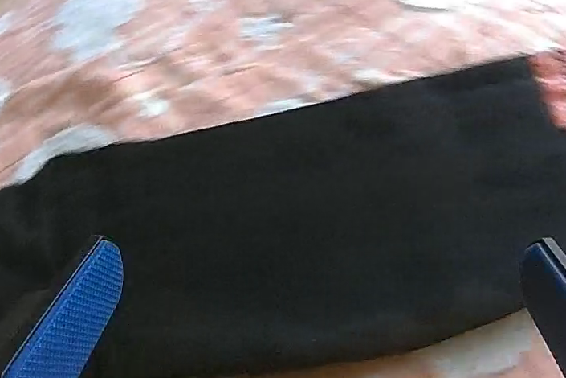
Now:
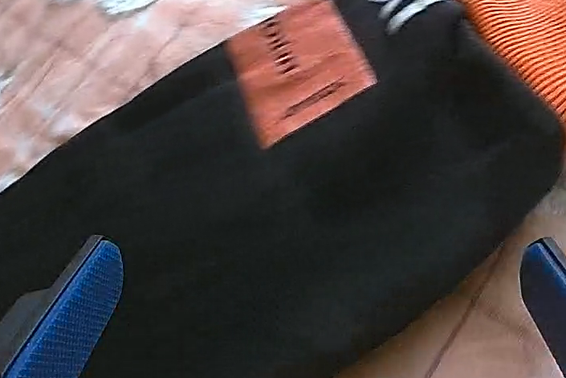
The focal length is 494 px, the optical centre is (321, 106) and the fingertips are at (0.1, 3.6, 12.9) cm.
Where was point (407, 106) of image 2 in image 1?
out of view
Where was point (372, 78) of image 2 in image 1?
out of view
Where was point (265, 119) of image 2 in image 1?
[558, 111]
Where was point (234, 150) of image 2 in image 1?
[535, 125]
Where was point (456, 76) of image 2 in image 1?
out of view
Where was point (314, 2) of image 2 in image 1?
out of view
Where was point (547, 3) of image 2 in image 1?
out of view
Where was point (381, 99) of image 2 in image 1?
out of view
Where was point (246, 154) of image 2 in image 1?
[544, 129]
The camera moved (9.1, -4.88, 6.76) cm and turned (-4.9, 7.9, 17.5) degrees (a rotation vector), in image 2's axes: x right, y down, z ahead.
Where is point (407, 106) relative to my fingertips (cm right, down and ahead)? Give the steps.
In image 1: out of view, so can't triangulate
Depth: about 13.8 cm
Right of the camera = (x - centre x) * depth / focal length = (407 - 321) * 13.8 / 494 = 2.4 cm
Down from the camera = (y - centre y) * depth / focal length = (106 - 106) * 13.8 / 494 = 0.0 cm
From the fingertips = (right, down, depth) - fingertips = (2.4, 0.0, 13.8) - (0.1, 3.6, 12.9) = (2.3, -3.6, 0.9) cm
Would the fingertips close on that exact spot? no
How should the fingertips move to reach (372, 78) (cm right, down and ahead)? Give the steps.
In image 1: out of view, so can't triangulate
Depth: about 14.8 cm
Right of the camera = (x - centre x) * depth / focal length = (372 - 321) * 14.8 / 494 = 1.5 cm
Down from the camera = (y - centre y) * depth / focal length = (78 - 106) * 14.8 / 494 = -0.8 cm
From the fingertips = (right, down, depth) - fingertips = (1.5, -0.8, 14.8) - (0.1, 3.6, 12.9) = (1.4, -4.4, 1.9) cm
Would the fingertips close on that exact spot? no
